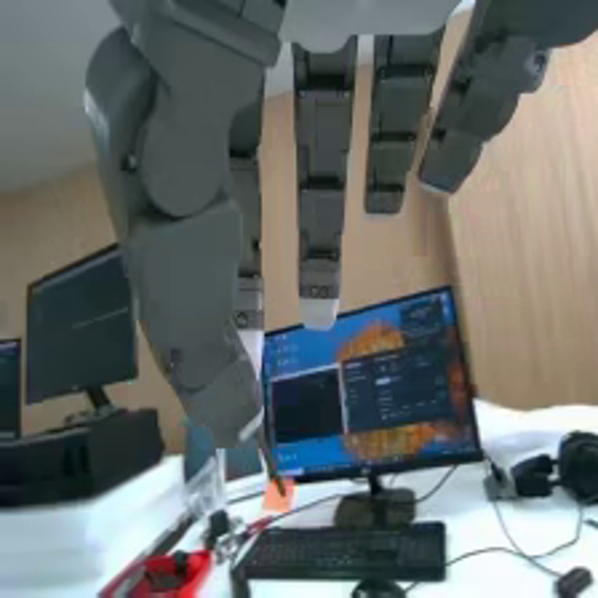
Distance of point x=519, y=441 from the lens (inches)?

About 34.9 inches.

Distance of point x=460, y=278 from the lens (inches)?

About 92.8 inches.

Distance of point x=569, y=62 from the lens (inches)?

About 91.8 inches.

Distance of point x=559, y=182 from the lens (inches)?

About 89.8 inches.

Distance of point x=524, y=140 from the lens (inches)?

About 91.6 inches.

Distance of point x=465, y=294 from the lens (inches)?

About 92.2 inches.

